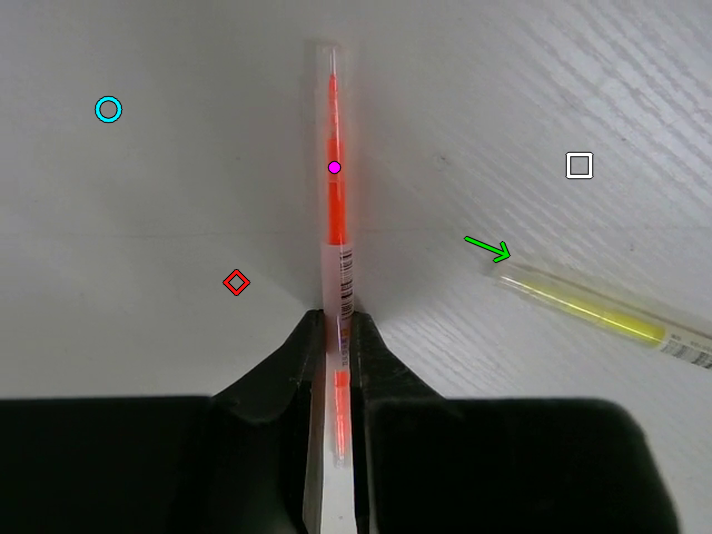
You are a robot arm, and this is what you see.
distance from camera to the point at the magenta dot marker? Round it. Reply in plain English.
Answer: I'd estimate 13 centimetres.
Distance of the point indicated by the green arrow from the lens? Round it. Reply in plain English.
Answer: The camera is 13 centimetres from the point indicated by the green arrow.
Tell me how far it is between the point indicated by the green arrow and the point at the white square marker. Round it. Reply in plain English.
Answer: approx 3 centimetres
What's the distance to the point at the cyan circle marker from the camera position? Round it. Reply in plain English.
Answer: 13 centimetres or so.
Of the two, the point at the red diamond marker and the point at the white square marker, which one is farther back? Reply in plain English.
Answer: It would be the point at the red diamond marker.
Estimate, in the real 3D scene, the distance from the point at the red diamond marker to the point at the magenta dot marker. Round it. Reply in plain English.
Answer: The distance is about 6 centimetres.
